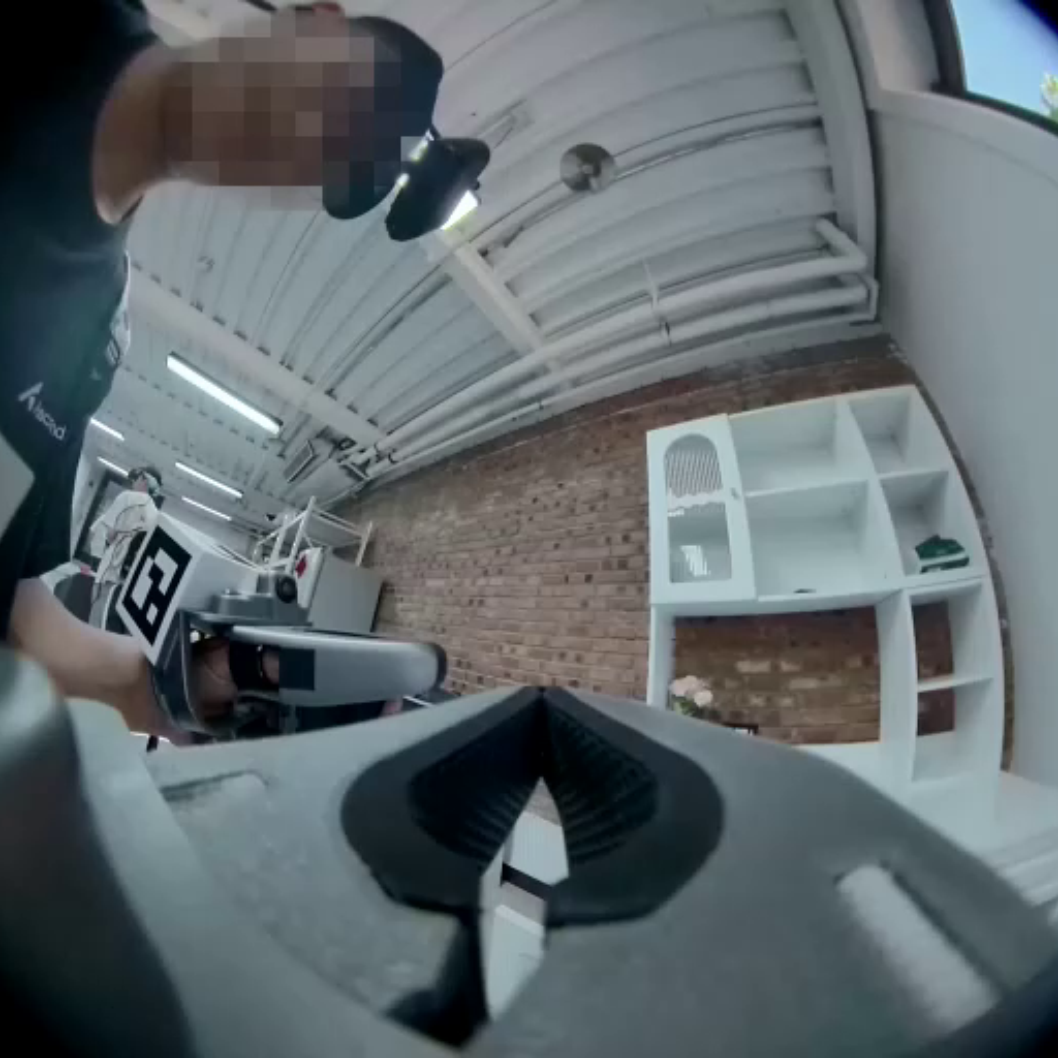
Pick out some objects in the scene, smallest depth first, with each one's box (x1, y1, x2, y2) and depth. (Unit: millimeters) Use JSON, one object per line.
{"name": "white cabinet", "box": [647, 415, 754, 603], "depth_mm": 946}
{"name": "white cabinet", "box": [729, 401, 872, 494], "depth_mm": 1030}

